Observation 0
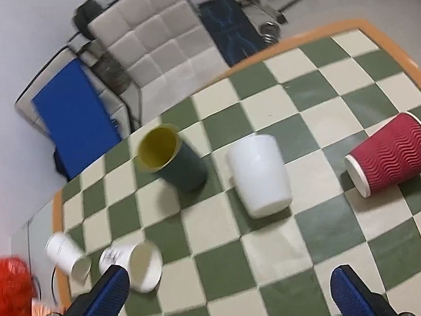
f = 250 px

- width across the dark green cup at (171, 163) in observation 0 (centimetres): 5.9
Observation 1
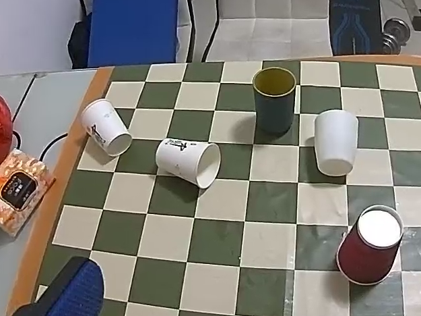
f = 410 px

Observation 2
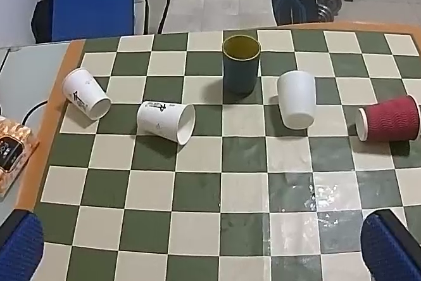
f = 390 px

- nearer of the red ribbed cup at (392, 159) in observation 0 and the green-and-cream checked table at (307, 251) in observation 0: red ribbed cup
